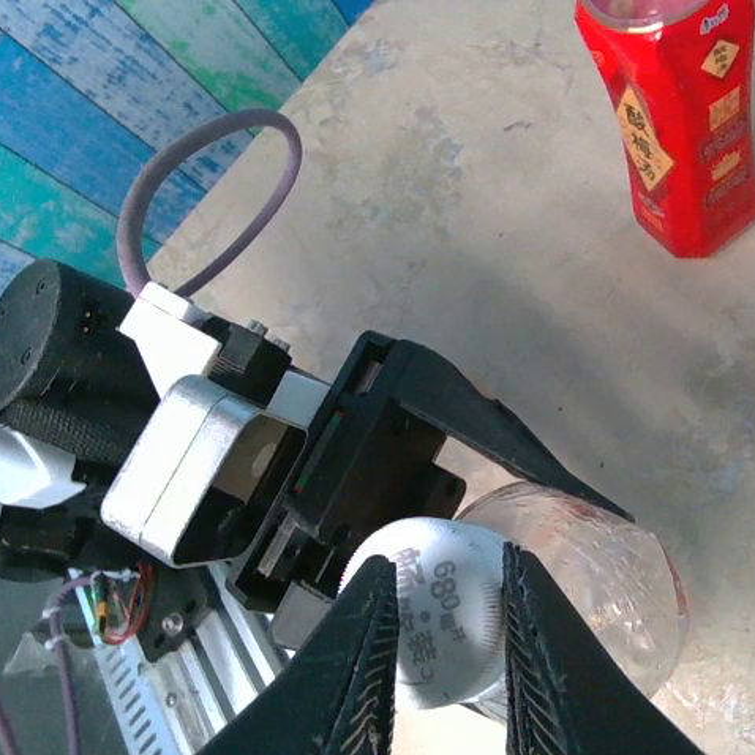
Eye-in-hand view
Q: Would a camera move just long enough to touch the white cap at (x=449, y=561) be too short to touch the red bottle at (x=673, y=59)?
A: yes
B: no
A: A
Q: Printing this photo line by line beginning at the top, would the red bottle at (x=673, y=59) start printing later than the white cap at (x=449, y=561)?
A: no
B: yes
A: A
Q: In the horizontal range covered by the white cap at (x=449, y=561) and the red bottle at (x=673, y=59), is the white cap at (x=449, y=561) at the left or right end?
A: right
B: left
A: B
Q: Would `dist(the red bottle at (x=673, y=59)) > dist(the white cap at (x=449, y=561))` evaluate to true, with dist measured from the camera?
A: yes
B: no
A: A
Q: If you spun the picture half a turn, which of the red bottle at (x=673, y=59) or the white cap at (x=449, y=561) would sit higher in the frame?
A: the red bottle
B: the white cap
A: B
